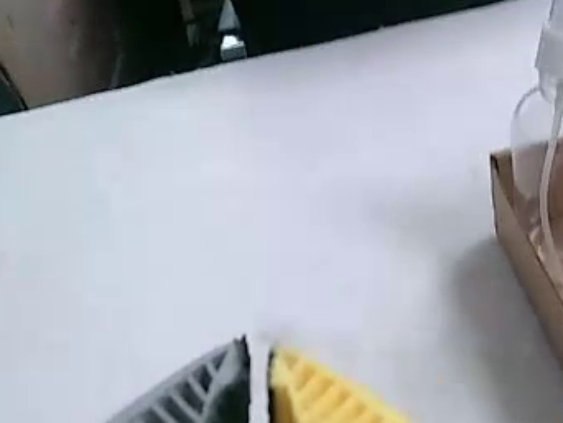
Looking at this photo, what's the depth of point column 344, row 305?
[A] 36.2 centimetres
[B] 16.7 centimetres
[A]
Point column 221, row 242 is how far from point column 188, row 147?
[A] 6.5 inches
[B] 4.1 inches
[B]
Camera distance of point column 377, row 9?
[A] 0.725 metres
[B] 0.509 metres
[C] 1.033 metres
[A]
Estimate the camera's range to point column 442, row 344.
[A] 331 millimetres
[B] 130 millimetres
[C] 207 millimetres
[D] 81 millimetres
[A]
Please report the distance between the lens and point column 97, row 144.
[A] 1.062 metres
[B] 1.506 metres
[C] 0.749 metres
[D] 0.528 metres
[D]
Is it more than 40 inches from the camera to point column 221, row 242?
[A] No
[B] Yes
[A]
